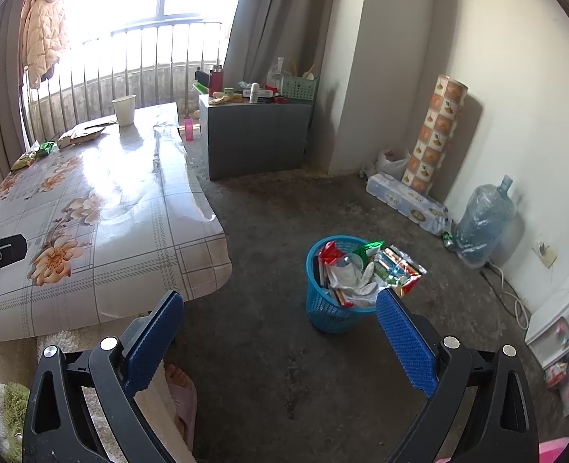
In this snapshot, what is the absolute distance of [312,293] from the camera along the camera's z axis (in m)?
0.596

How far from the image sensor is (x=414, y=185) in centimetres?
123.9

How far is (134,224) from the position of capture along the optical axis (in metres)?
0.249

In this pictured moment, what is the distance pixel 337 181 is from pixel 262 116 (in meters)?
0.574

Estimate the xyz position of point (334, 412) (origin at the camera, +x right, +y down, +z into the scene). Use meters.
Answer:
(0.135, 0.478, 0.489)

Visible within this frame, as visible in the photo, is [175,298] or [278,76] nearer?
[175,298]

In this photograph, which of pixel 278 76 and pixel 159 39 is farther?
pixel 159 39

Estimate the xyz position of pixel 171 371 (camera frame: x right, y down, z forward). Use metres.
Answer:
(-0.292, 0.364, 0.492)

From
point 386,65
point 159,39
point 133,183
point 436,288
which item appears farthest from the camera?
point 159,39

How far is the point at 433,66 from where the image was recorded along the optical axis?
1018 millimetres

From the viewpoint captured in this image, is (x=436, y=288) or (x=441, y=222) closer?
(x=436, y=288)

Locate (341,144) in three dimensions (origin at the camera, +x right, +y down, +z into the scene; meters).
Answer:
(0.334, -0.503, 1.292)

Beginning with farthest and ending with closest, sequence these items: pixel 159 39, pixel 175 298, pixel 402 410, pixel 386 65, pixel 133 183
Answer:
pixel 159 39, pixel 386 65, pixel 402 410, pixel 133 183, pixel 175 298

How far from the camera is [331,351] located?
24.78 inches

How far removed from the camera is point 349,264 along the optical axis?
24.77 inches

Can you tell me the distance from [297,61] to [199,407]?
167.5 cm

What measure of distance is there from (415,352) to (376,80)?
141.1cm

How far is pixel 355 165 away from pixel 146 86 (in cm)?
199.6

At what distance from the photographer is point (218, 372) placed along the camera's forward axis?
1.777 feet

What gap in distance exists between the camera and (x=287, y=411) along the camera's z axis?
1.590 feet

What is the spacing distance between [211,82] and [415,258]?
1.368m

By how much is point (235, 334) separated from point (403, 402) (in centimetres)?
55.1

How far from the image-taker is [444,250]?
102.8 centimetres
